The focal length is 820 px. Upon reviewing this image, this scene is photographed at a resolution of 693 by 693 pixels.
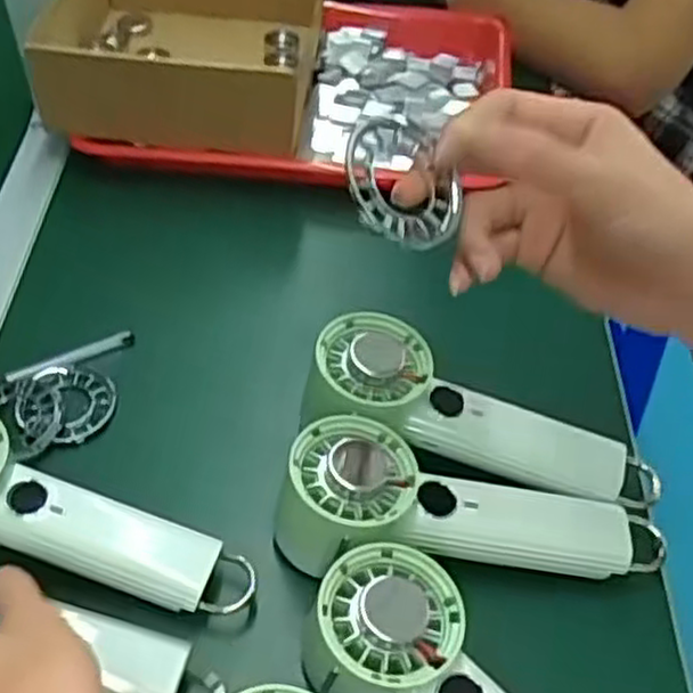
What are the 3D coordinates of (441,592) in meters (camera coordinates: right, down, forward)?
(0.042, 0.110, 0.361)

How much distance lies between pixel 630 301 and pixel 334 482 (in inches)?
6.18

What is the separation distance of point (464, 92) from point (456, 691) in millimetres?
524

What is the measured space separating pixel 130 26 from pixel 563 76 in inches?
14.95

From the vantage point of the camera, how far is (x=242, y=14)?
0.75 metres

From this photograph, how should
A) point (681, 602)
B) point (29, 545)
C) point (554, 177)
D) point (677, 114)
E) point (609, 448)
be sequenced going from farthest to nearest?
point (681, 602) → point (677, 114) → point (609, 448) → point (29, 545) → point (554, 177)

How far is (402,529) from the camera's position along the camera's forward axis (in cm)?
40.0

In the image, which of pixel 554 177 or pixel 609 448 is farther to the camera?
pixel 609 448

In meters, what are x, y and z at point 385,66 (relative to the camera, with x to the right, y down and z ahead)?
(0.030, -0.235, 0.734)

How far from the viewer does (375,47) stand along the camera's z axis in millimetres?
752

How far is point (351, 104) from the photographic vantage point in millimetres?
691

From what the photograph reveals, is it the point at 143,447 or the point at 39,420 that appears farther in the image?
the point at 143,447

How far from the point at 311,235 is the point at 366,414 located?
0.23 metres

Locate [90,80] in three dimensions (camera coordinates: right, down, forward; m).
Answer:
(-0.180, -0.184, 0.581)

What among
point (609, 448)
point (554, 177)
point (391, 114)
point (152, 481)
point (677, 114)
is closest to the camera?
point (554, 177)

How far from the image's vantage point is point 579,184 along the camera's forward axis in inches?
13.67

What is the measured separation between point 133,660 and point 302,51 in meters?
0.56

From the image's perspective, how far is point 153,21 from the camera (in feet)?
2.42

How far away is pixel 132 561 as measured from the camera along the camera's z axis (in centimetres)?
39.0

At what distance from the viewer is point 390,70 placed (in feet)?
2.40

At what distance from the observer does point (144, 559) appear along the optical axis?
392 millimetres

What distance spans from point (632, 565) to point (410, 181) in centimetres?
22.4
